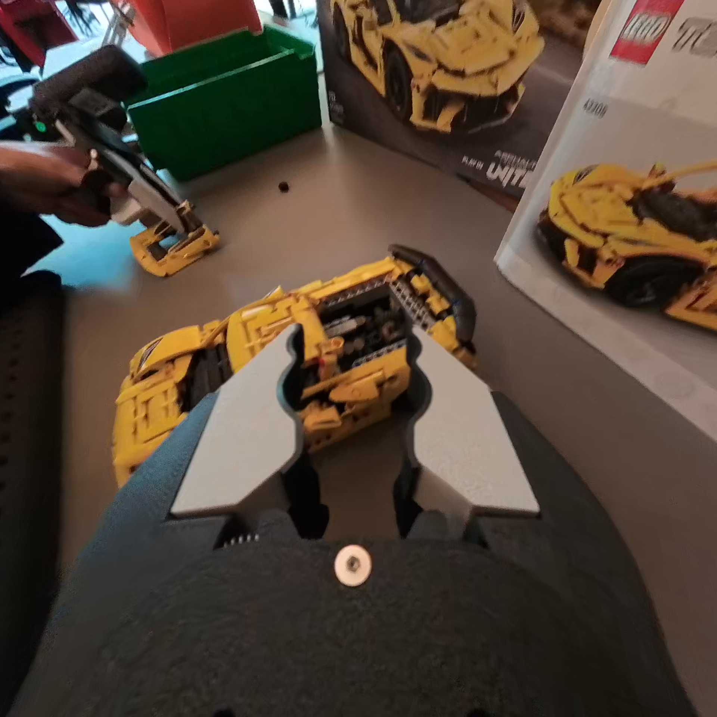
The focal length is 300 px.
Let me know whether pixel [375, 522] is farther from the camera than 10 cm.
Yes

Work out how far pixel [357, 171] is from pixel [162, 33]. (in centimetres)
It's about 77.2 cm.

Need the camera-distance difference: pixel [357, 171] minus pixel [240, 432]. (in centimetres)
By about 35.1 cm.

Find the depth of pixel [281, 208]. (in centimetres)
40.6 cm, roughly.

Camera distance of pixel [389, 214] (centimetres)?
Around 37.0 cm.

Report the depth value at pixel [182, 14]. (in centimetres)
About 72.1 cm from the camera.

